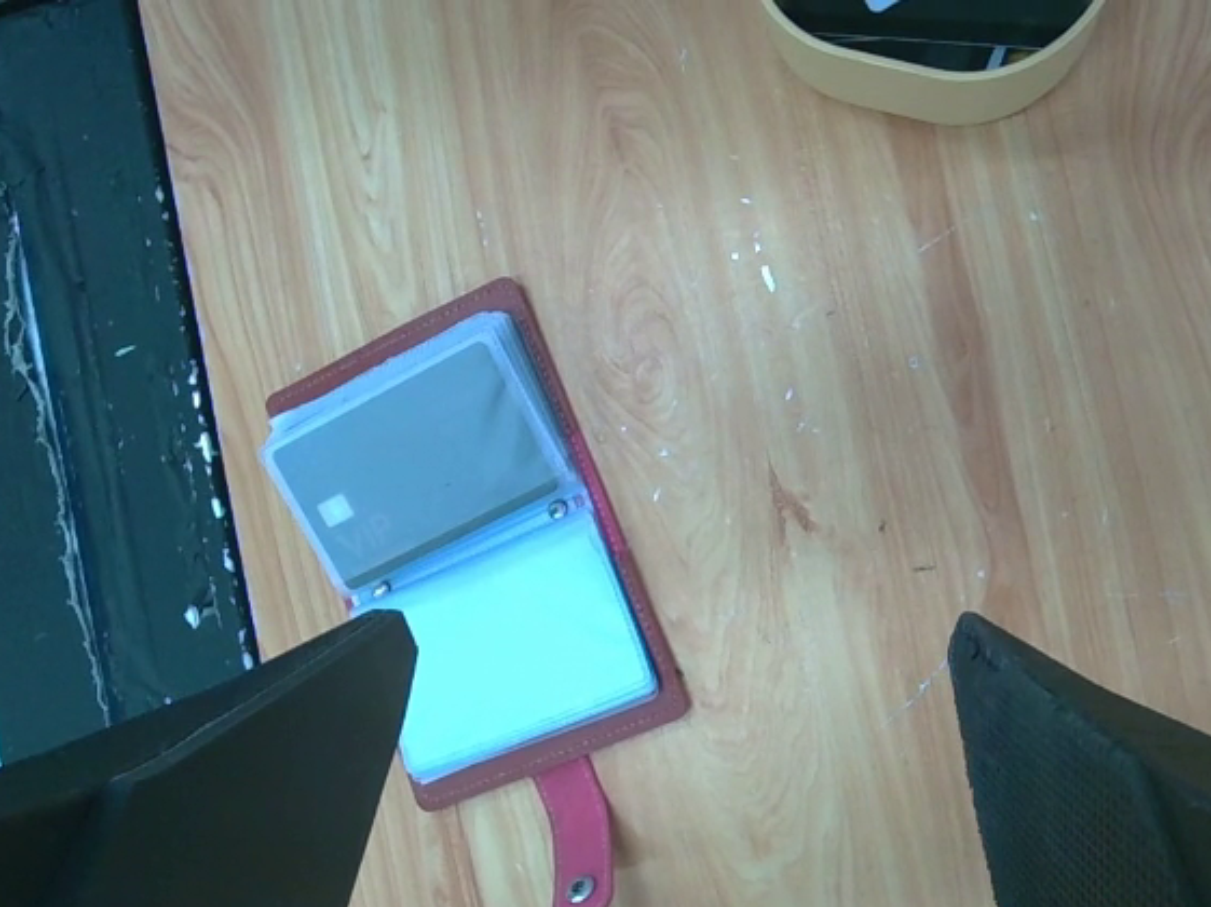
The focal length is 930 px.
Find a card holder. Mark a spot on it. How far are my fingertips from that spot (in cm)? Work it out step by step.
Where the fingertips would meet: at (669, 635), depth: about 14.9 cm
Card holder: at (540, 538), depth: about 30.9 cm
Forward = object depth - fingertip depth = 30.9 - 14.9 = 16.0 cm
Right of the fingertips: about -4.9 cm
Down from the fingertips: about -1.1 cm
Distance = sqrt(forward^2 + right^2 + down^2) = sqrt(16.0^2 + (-4.9)^2 + (-1.1)^2) = 16.8 cm
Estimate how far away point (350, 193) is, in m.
0.331
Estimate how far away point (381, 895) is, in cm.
33.2
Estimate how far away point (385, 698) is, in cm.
14.0
